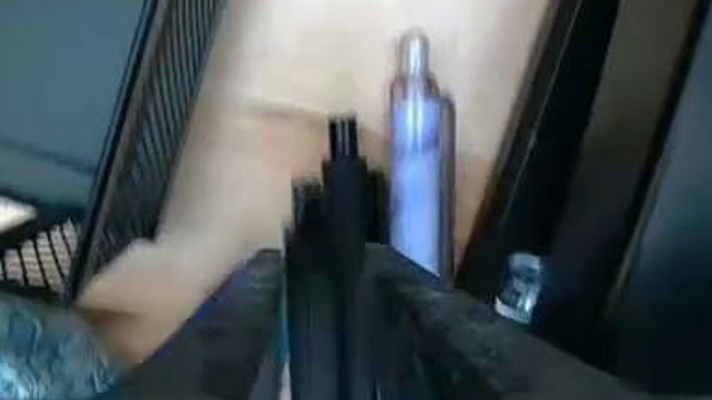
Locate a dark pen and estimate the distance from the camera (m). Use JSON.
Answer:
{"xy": [338, 230], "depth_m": 0.133}

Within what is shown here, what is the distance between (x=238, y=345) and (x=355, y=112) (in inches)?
3.11

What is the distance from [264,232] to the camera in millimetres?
140

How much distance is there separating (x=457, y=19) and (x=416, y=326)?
3.11 inches

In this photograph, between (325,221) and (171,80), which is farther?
(325,221)

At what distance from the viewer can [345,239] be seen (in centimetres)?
13.3

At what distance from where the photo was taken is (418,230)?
13.2 centimetres

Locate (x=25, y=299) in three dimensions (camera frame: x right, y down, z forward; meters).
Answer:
(-0.078, 0.024, 0.132)

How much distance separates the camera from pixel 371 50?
134 millimetres

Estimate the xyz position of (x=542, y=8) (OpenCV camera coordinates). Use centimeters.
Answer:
(4.0, -4.2, 13.5)

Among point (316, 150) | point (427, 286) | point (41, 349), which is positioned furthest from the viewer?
point (316, 150)

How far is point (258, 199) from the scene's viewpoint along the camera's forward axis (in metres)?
0.139

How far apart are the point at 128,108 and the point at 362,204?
5.8cm

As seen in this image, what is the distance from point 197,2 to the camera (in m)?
0.108

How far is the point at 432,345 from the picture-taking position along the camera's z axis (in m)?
0.076

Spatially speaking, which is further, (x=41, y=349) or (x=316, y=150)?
(x=316, y=150)

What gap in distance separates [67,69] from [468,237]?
101 mm

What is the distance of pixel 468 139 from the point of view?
0.457ft
